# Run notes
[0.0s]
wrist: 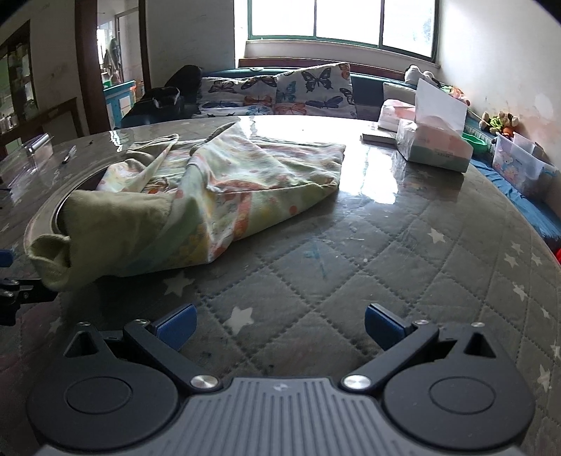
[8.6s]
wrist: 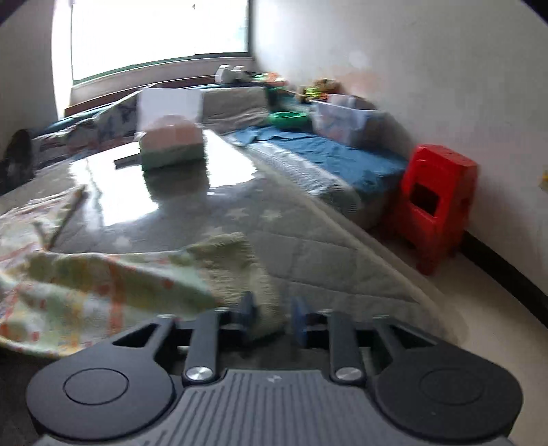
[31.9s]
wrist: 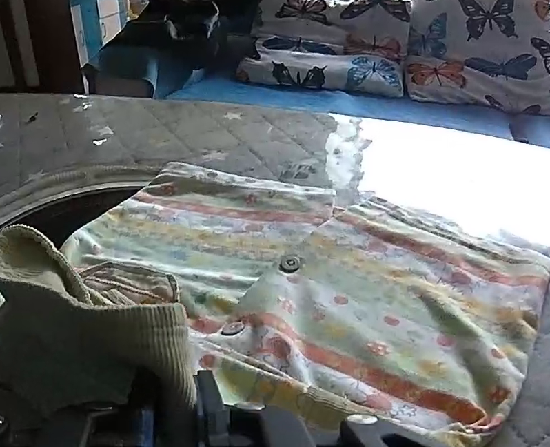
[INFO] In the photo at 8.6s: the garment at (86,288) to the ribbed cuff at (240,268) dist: 13.8 cm
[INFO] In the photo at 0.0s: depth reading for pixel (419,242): 21.8 cm
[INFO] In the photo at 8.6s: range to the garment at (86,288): 17.0 cm
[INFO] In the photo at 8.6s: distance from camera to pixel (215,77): 198.0 cm
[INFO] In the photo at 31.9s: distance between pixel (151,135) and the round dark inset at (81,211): 16.3 cm
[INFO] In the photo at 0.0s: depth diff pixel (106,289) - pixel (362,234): -5.3 cm
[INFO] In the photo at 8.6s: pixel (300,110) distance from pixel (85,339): 192.2 cm
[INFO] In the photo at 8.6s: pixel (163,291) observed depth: 17.5 cm
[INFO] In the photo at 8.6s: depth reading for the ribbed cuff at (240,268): 19.9 cm
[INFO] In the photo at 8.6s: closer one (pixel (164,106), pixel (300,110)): pixel (164,106)
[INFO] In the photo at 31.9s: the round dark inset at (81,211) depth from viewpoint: 41.3 cm
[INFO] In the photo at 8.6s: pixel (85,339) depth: 13.3 cm
